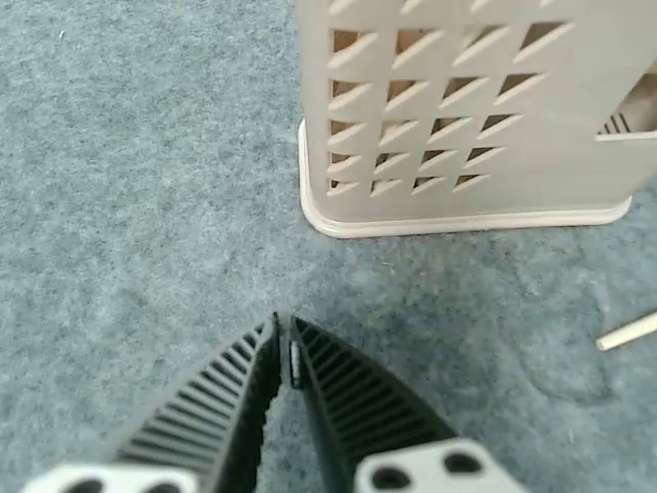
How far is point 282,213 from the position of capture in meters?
0.178

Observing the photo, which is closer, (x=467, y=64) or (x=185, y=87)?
(x=467, y=64)

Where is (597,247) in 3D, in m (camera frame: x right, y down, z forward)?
(0.097, -0.001, 0.166)

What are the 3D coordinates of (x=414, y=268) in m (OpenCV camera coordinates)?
(0.032, 0.006, 0.167)

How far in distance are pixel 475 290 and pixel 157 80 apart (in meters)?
0.161

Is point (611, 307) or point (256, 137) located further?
point (256, 137)

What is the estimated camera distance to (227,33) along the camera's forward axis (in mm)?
214

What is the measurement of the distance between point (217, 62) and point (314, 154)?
0.099m

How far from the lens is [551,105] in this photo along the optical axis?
0.393 feet

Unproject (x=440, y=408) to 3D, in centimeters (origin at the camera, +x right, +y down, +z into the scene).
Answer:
(3.7, 5.1, 15.0)

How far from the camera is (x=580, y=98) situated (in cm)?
11.8

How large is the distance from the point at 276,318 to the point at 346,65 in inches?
2.65

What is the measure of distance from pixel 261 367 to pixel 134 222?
101mm

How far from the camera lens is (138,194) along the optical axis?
0.184 m

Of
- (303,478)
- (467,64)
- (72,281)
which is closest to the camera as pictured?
(467,64)

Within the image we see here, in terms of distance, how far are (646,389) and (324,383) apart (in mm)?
116

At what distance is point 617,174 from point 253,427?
0.136 m

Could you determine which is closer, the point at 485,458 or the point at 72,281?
the point at 485,458

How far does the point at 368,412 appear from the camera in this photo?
0.089 metres

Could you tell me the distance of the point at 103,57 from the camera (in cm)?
21.3

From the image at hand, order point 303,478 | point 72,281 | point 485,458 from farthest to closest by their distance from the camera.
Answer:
point 72,281 > point 303,478 > point 485,458

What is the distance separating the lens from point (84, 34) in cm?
21.9

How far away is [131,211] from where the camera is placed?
0.594 feet
